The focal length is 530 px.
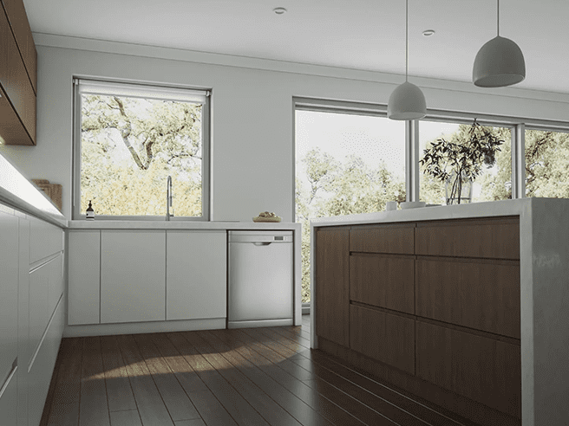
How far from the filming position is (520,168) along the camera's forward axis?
6.55 metres

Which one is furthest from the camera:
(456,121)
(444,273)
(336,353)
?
(456,121)

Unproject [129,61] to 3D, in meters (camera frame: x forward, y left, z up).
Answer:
(4.84, 1.43, 1.40)

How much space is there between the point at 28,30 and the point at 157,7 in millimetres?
999

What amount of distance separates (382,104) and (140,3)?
113 inches

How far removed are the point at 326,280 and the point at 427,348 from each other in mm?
1106

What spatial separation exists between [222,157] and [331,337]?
243cm

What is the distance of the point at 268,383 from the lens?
2.73 metres

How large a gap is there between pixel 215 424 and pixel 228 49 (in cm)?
377

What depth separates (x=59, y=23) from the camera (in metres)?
4.35

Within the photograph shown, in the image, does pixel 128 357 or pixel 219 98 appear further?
pixel 219 98

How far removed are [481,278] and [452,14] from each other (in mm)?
2940

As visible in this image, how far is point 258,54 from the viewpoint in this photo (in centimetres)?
517

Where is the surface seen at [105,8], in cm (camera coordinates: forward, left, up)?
(408, 140, 160)

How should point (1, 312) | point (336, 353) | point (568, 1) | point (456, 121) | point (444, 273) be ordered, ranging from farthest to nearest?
point (456, 121) > point (568, 1) > point (336, 353) > point (444, 273) > point (1, 312)

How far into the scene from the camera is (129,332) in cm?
425

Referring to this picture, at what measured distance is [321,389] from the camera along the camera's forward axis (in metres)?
2.60

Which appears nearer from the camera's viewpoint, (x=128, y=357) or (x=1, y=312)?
(x=1, y=312)

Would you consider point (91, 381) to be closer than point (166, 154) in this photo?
Yes

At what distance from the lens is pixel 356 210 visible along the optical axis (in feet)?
19.1

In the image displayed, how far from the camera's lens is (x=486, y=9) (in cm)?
417

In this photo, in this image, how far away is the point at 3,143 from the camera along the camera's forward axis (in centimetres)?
436

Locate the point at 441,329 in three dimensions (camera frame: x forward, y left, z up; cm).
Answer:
(228, -68, -51)
